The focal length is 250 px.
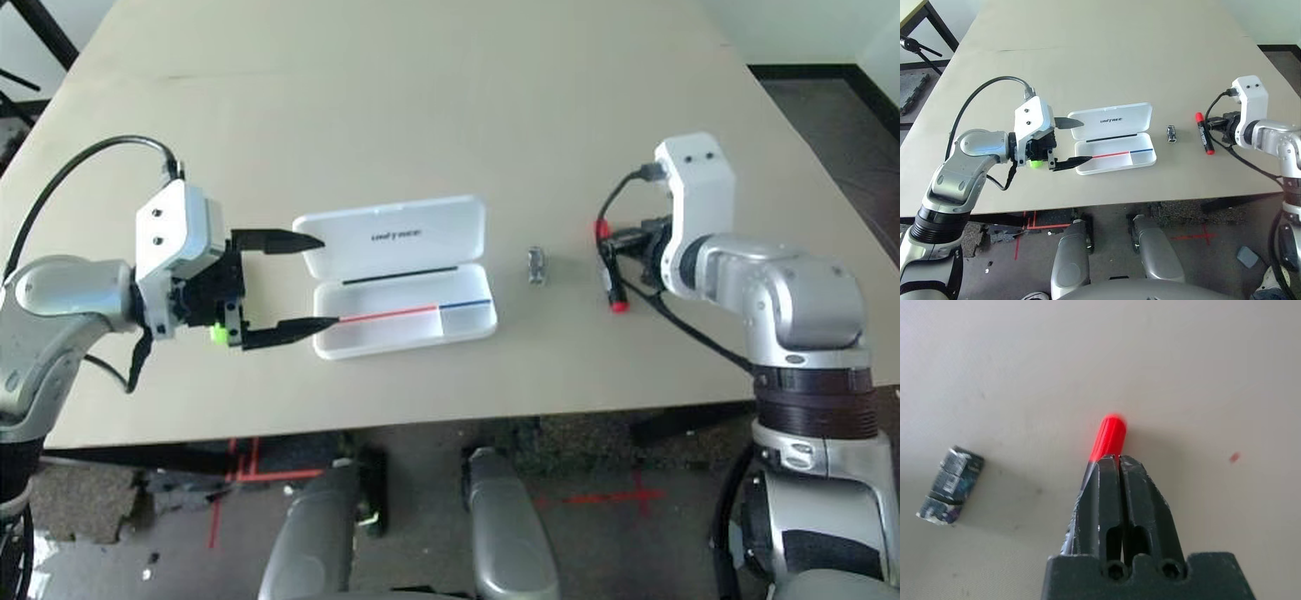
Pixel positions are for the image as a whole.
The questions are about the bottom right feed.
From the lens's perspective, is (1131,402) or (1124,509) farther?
(1131,402)

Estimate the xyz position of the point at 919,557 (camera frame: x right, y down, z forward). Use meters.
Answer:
(-0.110, 0.068, 0.152)

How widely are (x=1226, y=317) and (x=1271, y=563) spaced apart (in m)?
0.171

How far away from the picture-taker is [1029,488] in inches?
6.27

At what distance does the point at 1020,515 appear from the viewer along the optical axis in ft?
0.508

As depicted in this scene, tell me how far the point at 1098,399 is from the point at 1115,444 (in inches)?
1.78

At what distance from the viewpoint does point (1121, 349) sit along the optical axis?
0.182 m

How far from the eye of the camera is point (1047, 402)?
0.571 feet

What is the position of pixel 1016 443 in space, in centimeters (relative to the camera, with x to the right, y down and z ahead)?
(-5.4, -0.4, 16.8)

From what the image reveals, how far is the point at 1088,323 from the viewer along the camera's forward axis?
0.189 meters

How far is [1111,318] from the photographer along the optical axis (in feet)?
0.619

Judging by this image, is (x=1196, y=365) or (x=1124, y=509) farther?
(x=1196, y=365)

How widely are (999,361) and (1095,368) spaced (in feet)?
0.244

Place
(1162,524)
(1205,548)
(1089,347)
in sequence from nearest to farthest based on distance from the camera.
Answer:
(1162,524)
(1205,548)
(1089,347)

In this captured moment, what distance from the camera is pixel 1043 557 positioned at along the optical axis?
147 mm

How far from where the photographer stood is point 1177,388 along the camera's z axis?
17.1 cm

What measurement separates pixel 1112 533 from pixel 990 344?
18.0cm

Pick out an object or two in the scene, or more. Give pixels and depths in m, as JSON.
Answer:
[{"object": "red cap", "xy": [1109, 434], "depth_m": 0.144}]
